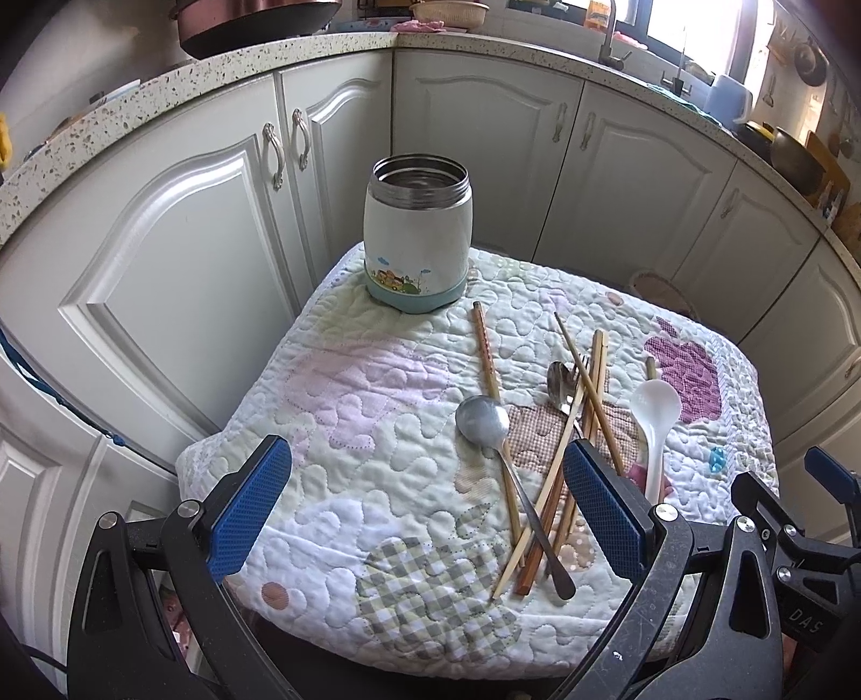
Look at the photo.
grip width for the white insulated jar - 9.5 cm.
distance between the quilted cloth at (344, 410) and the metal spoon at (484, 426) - 11.1 cm.
